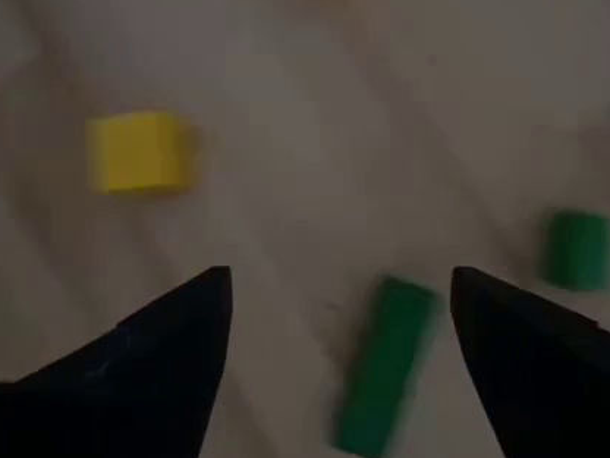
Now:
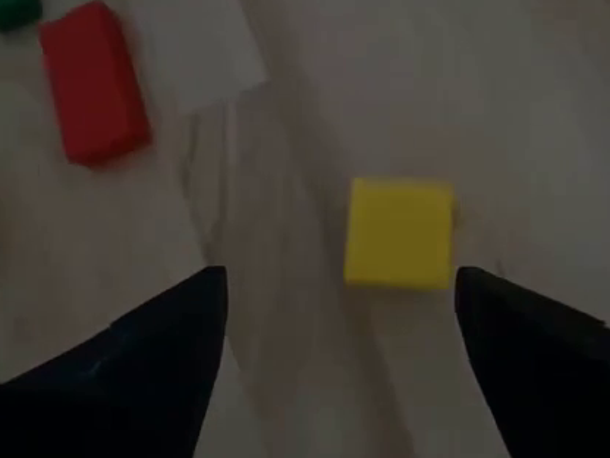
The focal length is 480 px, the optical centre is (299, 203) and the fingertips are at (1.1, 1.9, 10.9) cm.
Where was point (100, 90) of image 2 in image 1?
out of view
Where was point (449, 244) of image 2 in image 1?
[173, 153]
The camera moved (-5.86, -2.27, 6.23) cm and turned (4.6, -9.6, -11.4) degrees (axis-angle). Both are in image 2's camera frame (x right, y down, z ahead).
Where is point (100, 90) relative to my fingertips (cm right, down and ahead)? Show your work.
Same point in image 1: out of view, so can't triangulate
Estimated depth: about 18.6 cm
Right of the camera = (x - centre x) * depth / focal length = (100 - 299) * 18.6 / 480 = -7.7 cm
Down from the camera = (y - centre y) * depth / focal length = (90 - 203) * 18.6 / 480 = -4.4 cm
From the fingertips = (right, down, depth) - fingertips = (-7.7, -4.4, 18.6) - (1.1, 1.9, 10.9) = (-8.8, -6.3, 7.7) cm
Between the fingers? no
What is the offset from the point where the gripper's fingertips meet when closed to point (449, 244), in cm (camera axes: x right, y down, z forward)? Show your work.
Same point in image 1: (173, 153)
Lens distortion: small
With the camera's turn undone = (173, 153) rotated by (-4.6, 9.6, 11.4) degrees = (264, 177)
Disparity in x = 264 - 449 = -185 px
Pixels from centre = 264 - 299 = -35 px
Depth = (focal length * move right - pixels from centre * move ahead) / disparity = (480 * (-5.86) - (-35) * 6.23) / (-185) = (-2812.8 - (-218.05)) / (-185) = -2594.75 / (-185) = 14.0 cm
Right of the camera = (x - centre x) * depth / focal length = (449 - 299) * 14.0 / 480 = 4.4 cm
Down from the camera = (y - centre y) * depth / focal length = (244 - 203) * 14.0 / 480 = 1.2 cm
From the fingertips = (right, down, depth) - fingertips = (4.4, 1.2, 14.0) - (1.1, 1.9, 10.9) = (3.3, -0.7, 3.1) cm
Between the fingers? no
